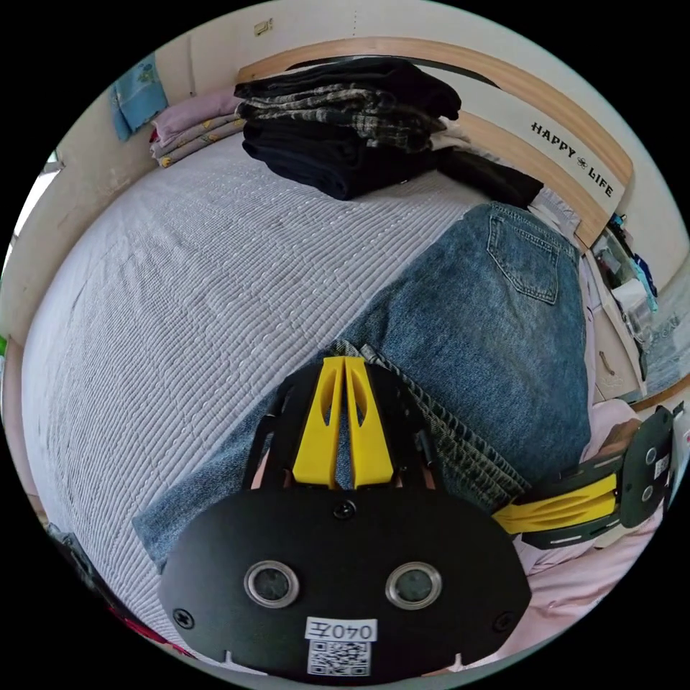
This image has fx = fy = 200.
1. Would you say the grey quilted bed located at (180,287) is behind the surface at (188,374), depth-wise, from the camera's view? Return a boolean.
true
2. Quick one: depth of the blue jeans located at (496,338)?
around 18.0 cm
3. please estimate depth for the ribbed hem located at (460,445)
around 13.7 cm
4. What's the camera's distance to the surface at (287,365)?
around 18.2 cm
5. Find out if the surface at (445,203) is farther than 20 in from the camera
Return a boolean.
false
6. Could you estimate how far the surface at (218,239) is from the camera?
around 25.0 cm
